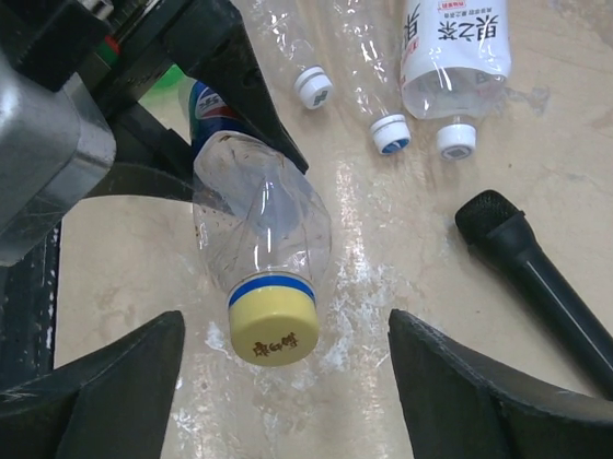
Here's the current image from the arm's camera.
[request] A list sorted from nearest to farthest from the camera puts the yellow cap at (274,322) before the bottle at (457,57). Is that order correct or wrong?
[reply] correct
[request] Would shoving the black microphone rightward bring it closer to the middle of the picture?
[reply] no
[request] Along the image's horizontal, which way should someone push the yellow cap at (274,322) to move it toward the black microphone, right or left?
[reply] right
[request] Sliding a ruler held flat across the picture from its top edge downward, which of the bottle at (457,57) or the black microphone does the ruler reach first?
[reply] the bottle
[request] If a gripper meant to grasp the rightmost of the yellow cap at (274,322) or the bottle at (457,57) in the image slipped onto the other one, which did it end up grasping?
[reply] the yellow cap
[request] Raising the minimum range of a depth filter until one of the yellow cap at (274,322) or the bottle at (457,57) is dropped, which goes first?
[reply] the yellow cap
